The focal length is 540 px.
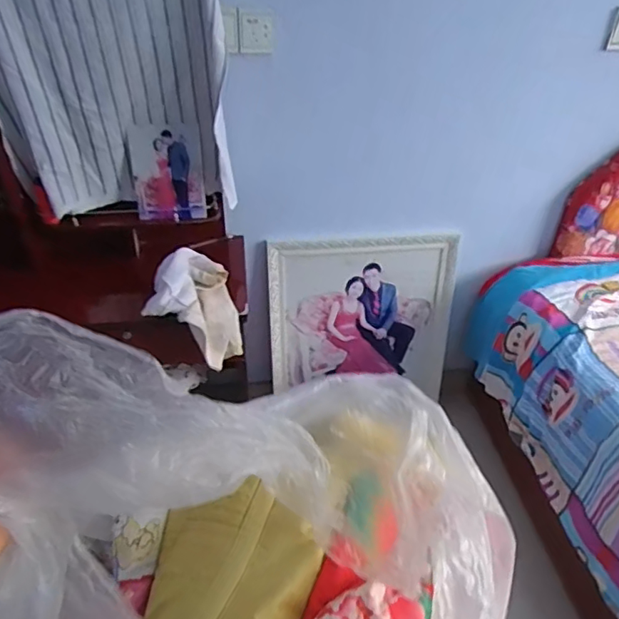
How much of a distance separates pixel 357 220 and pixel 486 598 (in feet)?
4.91

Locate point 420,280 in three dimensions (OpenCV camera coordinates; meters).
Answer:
(0.347, -0.082, 1.731)

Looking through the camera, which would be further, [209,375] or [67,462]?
[209,375]

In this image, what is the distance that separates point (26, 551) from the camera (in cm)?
31.6

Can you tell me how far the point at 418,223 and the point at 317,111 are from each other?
1.545ft

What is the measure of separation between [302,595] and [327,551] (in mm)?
43

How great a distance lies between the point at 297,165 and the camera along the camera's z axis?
1.59 metres

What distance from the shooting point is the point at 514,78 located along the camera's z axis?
156.1 cm

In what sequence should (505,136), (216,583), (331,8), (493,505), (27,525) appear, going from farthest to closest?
(505,136) > (331,8) > (493,505) > (216,583) > (27,525)

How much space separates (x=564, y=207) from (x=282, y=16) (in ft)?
3.08

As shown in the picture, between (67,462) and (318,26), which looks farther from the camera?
(318,26)

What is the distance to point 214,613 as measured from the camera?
0.39 metres

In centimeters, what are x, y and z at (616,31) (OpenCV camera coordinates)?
(73.1, -65.4, 140.4)

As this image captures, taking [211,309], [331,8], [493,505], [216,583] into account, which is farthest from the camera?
[331,8]

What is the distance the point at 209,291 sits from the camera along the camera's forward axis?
50.16 inches

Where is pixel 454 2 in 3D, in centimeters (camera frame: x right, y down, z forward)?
(36.5, -76.7, 148.8)

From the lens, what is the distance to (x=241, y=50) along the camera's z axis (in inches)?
52.99

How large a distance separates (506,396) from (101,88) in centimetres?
137.7

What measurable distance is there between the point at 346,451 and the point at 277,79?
47.64 inches

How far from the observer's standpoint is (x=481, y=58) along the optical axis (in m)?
1.55

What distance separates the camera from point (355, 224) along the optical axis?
5.688ft

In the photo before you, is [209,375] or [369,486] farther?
[209,375]

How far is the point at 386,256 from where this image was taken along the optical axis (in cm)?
169.0
